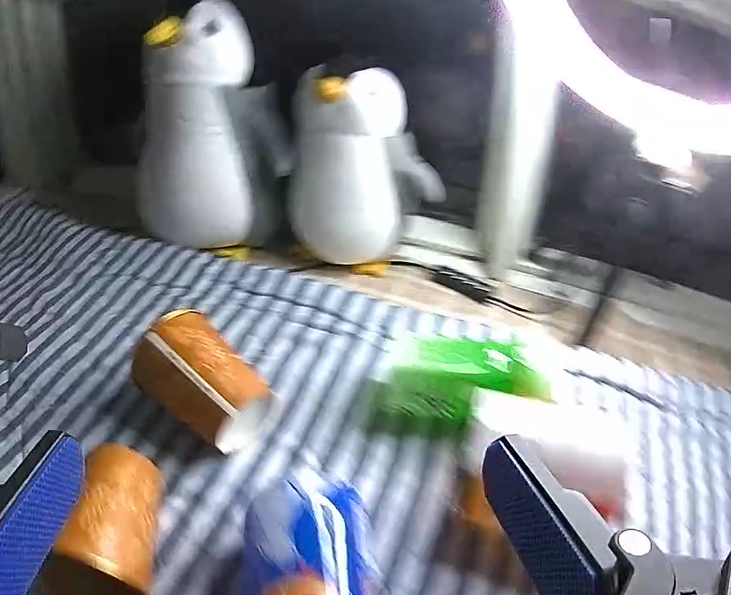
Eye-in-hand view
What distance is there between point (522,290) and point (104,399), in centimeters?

Approx. 42.3 cm.

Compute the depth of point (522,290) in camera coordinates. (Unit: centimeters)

Approx. 50.7 cm.

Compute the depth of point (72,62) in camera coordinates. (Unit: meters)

Approx. 0.608 m.

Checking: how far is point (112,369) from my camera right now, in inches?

Approx. 14.4 in.

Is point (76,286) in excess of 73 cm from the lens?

No.

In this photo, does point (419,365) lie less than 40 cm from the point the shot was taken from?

Yes.

